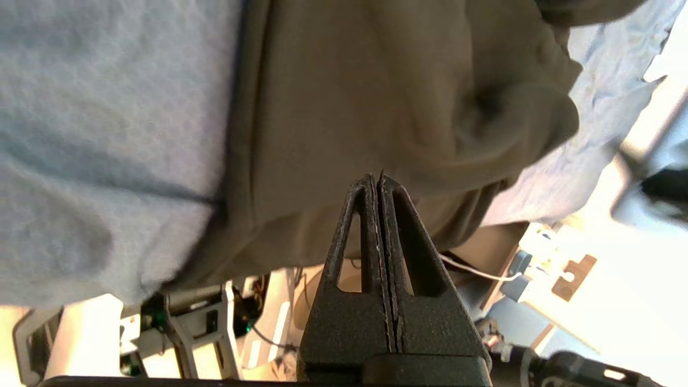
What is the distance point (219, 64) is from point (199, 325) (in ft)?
2.37

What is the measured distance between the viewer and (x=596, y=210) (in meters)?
1.51

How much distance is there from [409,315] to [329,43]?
18.3 centimetres

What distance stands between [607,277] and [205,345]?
1.64 m

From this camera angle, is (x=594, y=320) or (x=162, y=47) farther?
(x=594, y=320)

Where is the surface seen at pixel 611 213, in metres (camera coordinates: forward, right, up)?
(1.477, 1.138, -0.066)

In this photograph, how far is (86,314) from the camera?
562 mm

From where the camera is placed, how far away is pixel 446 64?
26.4cm

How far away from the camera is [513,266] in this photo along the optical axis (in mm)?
1435

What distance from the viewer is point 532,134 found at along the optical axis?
14.78 inches

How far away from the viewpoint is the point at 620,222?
1.46 meters

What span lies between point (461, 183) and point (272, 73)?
24.5cm

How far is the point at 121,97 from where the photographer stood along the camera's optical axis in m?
0.17

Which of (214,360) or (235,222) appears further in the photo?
(214,360)

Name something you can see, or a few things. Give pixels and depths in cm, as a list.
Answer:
- bed [107,107]: 16.8 cm
- garment [387,97]: 25.9 cm

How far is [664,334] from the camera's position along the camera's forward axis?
1.42 metres

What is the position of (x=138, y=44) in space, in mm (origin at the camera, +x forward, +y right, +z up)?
(163, -97, 72)

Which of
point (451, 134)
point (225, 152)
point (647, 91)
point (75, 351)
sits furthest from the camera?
point (647, 91)
